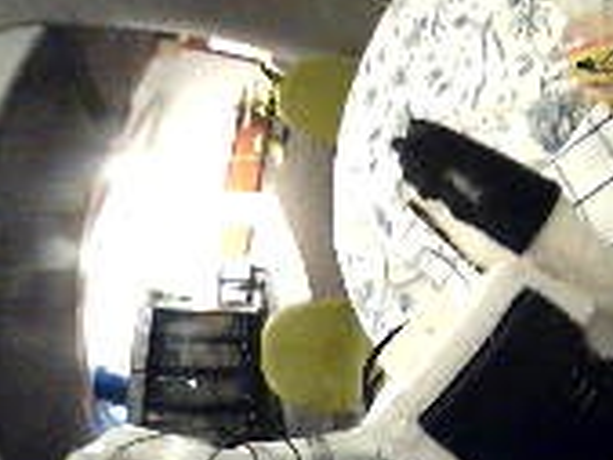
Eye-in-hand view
Question: Of the spot at (197,331) and the spot at (208,30), which has the smaller depth? Answer in a sentence.
Answer: The spot at (208,30) is in front.

Question: distance the spot at (502,128) and the spot at (208,30)
Tell me briefly.
Answer: Approximately 1.74 m.

Question: As seen in the photo, which lies farther from the camera: the spot at (175,360) or the spot at (498,27)? Answer in a sentence.
Answer: The spot at (175,360) is deeper.

Question: Report the depth value at the spot at (502,128). Answer in a sentence.
Answer: It's 0.30 m away.

Question: Where along the depth axis is the spot at (266,1), counting from the camera? Tell me briefly.
Answer: Maybe 1.28 m.

Question: Calculate the distance from the spot at (197,331) to the spot at (498,27). Tell me briefly.
Answer: Roughly 4.29 m.

Question: How far does the camera sit from the spot at (422,106)? Answer in a sentence.
Answer: The camera is 0.46 m from the spot at (422,106).

